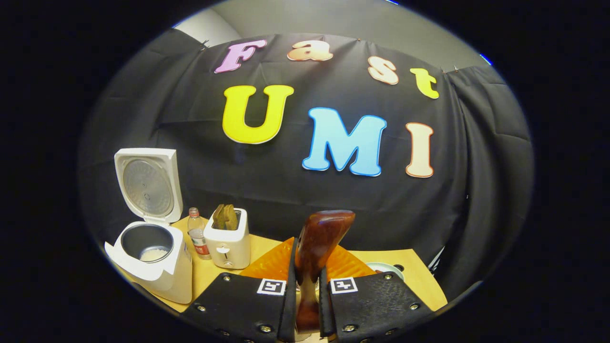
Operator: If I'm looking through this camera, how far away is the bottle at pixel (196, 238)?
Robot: 0.330 m.
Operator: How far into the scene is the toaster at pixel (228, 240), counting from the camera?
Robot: 0.315 m from the camera.
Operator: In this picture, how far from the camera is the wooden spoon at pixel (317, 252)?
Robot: Maybe 0.077 m.
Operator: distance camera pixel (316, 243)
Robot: 0.075 m from the camera.
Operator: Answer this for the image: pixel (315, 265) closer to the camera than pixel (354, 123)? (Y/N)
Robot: Y.
